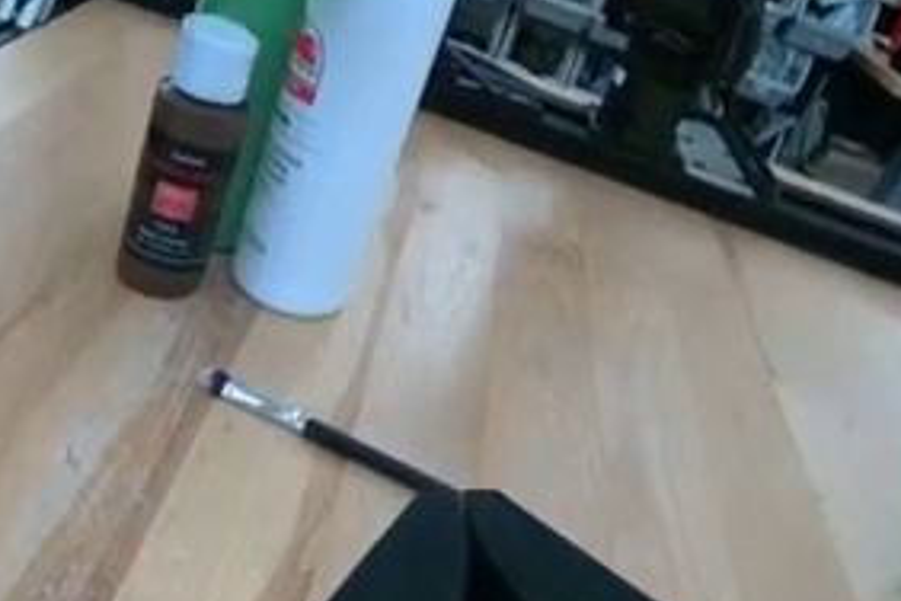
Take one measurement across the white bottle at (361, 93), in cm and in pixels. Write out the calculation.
Actual span ≈ 4.6 cm
Edge pixels: (290, 69), (414, 111)
Span in the image = √((414 - 290)² + (111 - 69)²) = 131 px
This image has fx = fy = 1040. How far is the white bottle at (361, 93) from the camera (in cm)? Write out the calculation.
Depth = focal length · actual span / span in the image = 1040 · 4.6 / 131 = 36.5 cm
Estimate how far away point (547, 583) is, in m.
0.081
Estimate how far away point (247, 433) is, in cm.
33.4
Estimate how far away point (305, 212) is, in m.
0.389
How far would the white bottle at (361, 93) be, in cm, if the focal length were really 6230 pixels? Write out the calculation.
Depth = focal length · actual span / span in the image = 6230 · 4.6 / 131 = 218.8 cm
